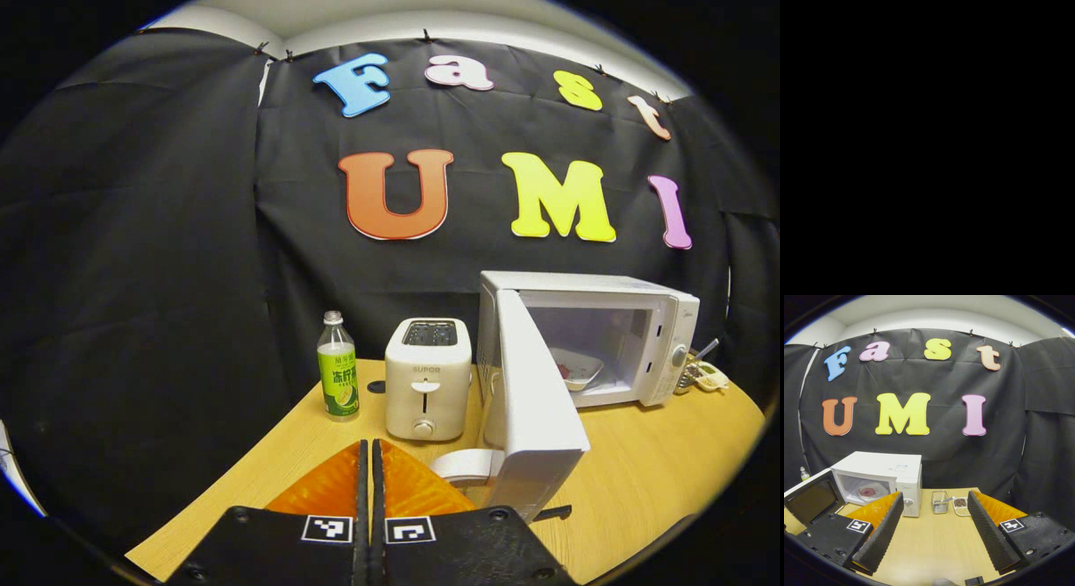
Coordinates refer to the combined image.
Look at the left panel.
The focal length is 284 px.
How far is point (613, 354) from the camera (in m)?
0.414
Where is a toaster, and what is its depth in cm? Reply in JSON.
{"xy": [427, 378], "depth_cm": 34.3}
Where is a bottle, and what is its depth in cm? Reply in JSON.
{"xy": [337, 367], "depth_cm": 40.1}
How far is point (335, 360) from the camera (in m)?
0.398
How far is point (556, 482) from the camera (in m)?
0.087
